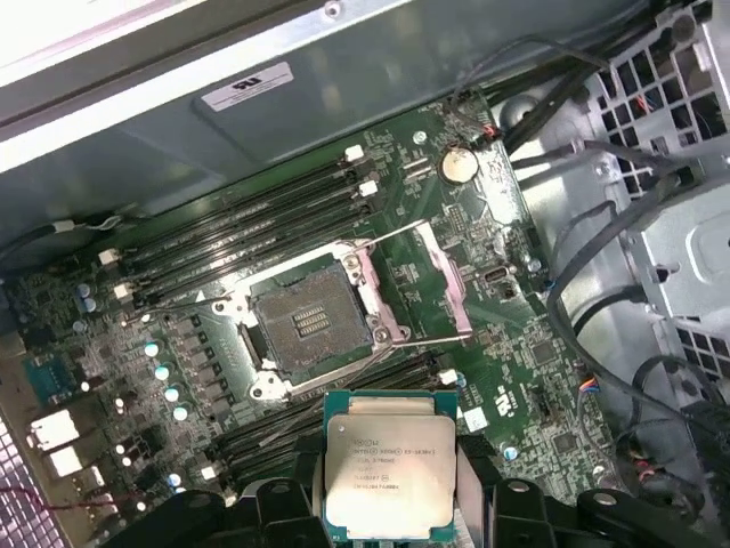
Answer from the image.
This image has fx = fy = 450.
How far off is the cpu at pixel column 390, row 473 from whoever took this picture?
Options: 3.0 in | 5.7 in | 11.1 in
5.7 in
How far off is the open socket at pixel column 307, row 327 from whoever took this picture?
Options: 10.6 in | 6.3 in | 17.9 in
10.6 in
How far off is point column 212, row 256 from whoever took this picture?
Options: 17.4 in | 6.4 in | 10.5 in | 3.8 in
10.5 in
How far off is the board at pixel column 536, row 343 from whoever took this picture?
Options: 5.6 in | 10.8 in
10.8 in
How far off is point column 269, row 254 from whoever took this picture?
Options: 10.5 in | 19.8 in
10.5 in
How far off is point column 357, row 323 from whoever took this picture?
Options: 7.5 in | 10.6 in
10.6 in
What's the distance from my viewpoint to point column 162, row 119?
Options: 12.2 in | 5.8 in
5.8 in
